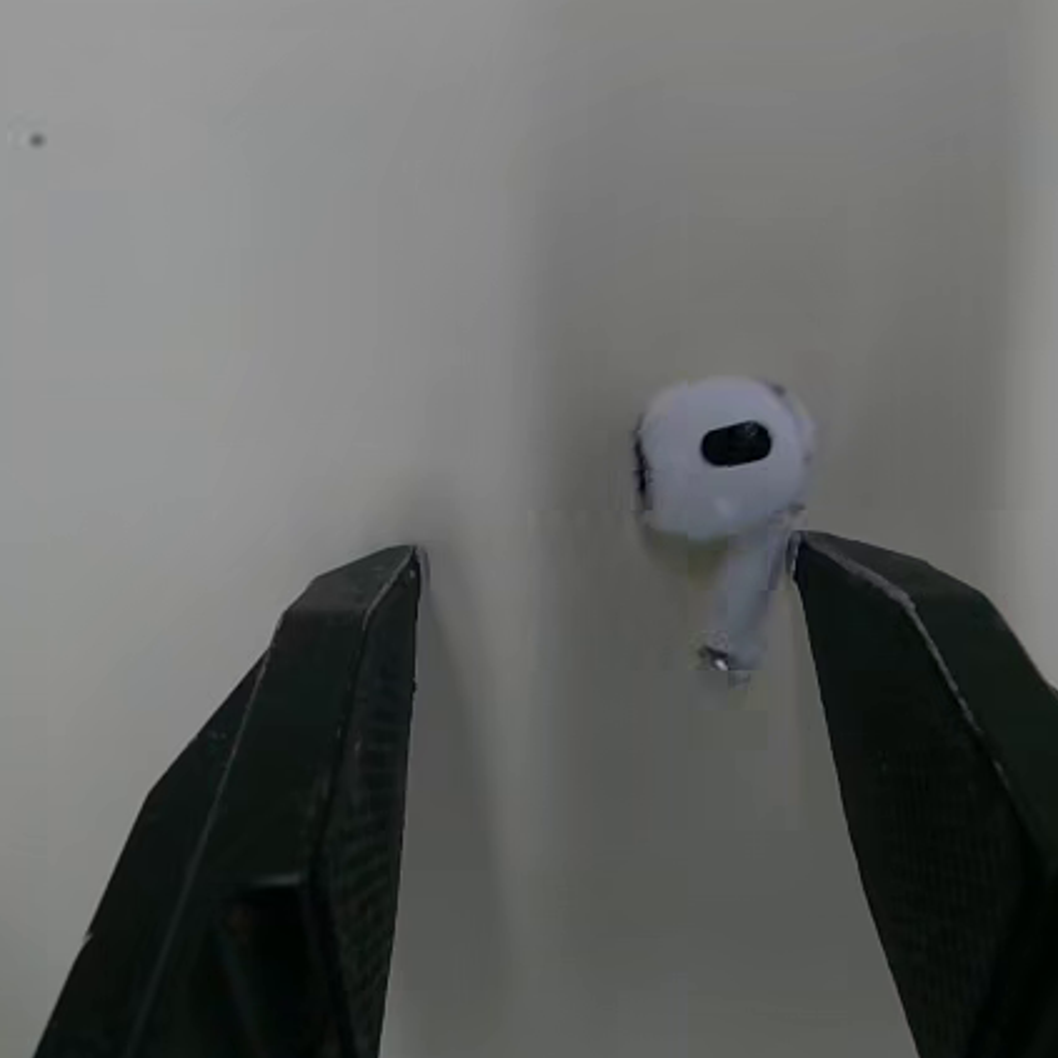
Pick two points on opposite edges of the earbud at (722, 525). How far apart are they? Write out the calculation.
Real span ≈ 1.7 cm
Opposite edges: (641, 509), (790, 539)
Apparent span = sqrt((790 - 641)^2 + (539 - 509)^2) = 152 px
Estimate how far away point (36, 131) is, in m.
0.096
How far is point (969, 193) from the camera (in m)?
0.098
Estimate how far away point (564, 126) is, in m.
0.095
